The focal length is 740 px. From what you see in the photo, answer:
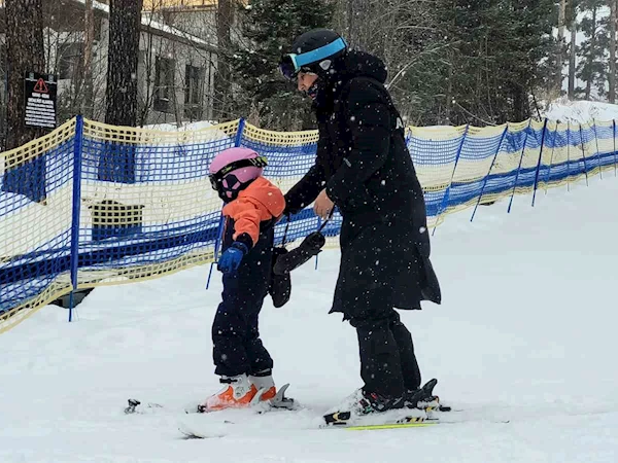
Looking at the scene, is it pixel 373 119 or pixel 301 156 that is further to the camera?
pixel 301 156

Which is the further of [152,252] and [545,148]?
[545,148]

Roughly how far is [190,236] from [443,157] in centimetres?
534

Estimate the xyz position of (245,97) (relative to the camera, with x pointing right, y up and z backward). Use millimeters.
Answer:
(-1796, 3811, -20825)

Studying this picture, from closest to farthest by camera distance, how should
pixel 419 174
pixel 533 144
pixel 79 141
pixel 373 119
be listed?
pixel 373 119
pixel 79 141
pixel 419 174
pixel 533 144

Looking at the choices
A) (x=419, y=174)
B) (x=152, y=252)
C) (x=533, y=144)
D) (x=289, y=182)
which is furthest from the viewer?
(x=533, y=144)

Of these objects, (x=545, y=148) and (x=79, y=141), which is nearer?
(x=79, y=141)

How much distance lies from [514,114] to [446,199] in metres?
15.8

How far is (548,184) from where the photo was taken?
15.8 meters

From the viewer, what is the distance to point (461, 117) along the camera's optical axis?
25937 millimetres

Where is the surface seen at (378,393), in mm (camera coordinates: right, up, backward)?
(322, -753, -3414)

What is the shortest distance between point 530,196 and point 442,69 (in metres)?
10.3

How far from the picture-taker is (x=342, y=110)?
131 inches

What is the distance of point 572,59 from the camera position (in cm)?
6087

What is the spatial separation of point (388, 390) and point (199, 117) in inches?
1181

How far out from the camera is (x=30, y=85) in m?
9.37

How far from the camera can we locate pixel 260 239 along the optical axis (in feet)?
12.2

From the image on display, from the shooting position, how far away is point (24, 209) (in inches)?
210

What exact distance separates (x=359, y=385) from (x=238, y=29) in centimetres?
2124

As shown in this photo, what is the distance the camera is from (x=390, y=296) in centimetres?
336

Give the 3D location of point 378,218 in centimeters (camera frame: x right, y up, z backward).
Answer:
(32, 6, -336)

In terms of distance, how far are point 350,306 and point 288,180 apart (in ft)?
16.1

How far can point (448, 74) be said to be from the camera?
81.4ft
